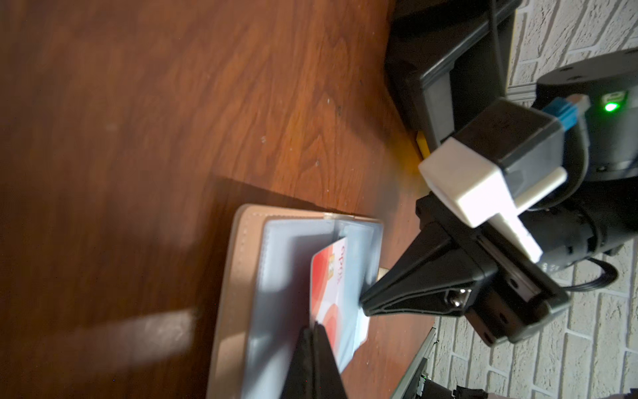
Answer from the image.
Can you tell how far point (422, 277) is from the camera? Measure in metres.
0.155 m
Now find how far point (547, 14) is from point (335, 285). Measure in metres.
0.758 m
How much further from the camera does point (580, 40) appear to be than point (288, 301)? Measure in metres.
0.425 m
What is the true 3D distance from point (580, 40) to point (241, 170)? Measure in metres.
0.868 m
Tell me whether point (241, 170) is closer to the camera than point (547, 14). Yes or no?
Yes
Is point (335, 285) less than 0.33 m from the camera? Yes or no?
Yes
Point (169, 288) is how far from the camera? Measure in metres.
0.070 m
